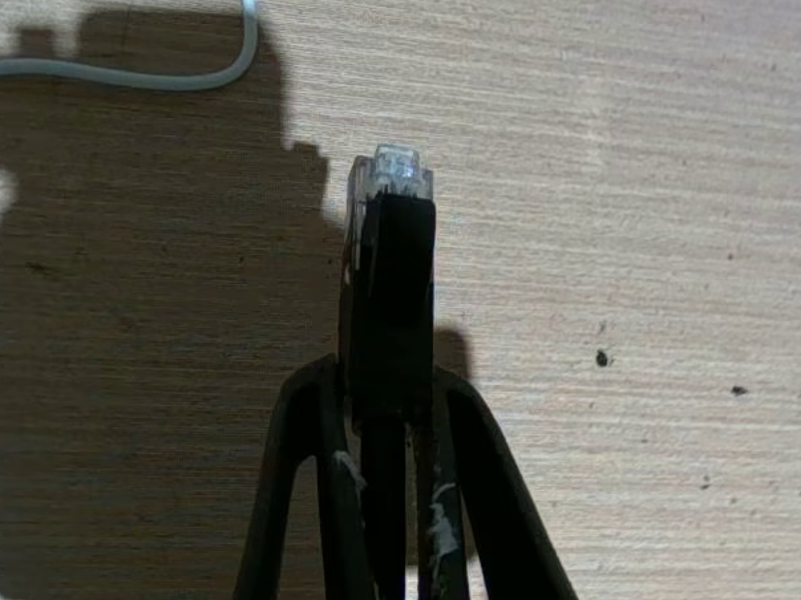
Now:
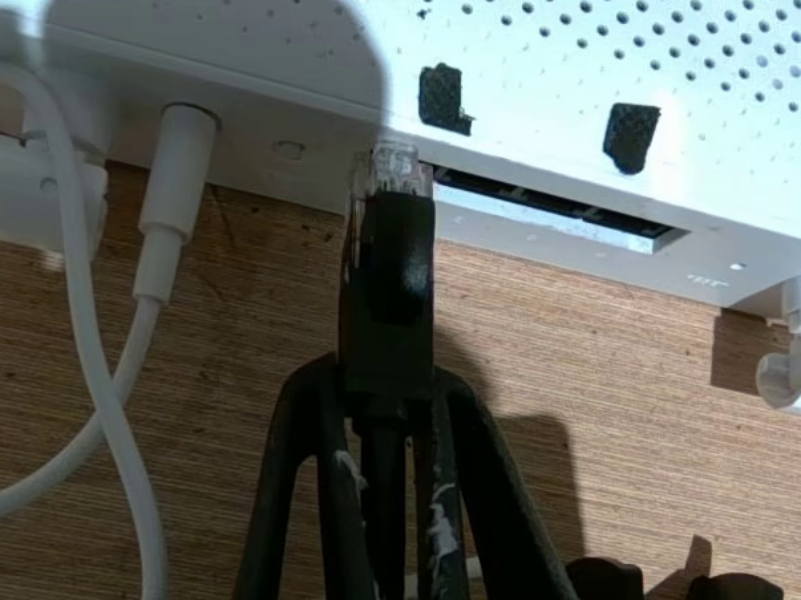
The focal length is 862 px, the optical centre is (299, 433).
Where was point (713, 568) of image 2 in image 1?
out of view
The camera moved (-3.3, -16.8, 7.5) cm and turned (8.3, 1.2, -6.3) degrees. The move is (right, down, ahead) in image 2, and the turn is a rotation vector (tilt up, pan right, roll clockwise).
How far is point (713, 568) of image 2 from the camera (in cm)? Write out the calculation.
Match in image 1: out of view, so can't triangulate
Depth: about 16.6 cm
